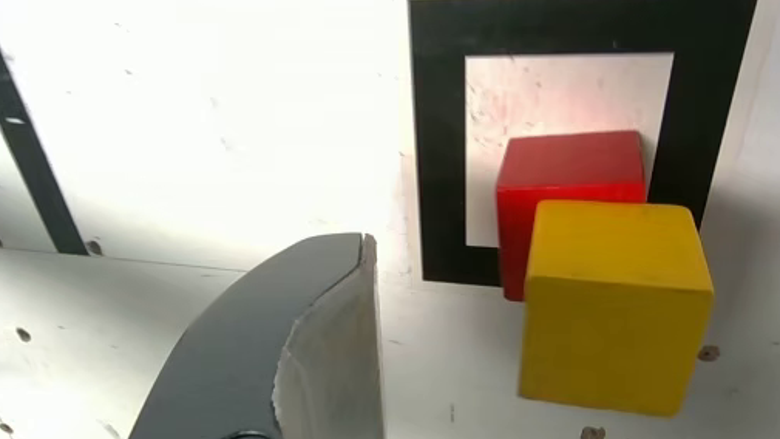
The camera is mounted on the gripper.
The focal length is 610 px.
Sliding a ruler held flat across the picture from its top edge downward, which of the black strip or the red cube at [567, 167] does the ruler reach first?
The black strip.

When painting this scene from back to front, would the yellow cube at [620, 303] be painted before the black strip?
No.

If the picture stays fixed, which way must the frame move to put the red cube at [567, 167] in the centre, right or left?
Right.

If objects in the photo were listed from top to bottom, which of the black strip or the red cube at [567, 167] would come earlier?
The black strip.

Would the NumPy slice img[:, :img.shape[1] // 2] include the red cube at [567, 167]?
No.

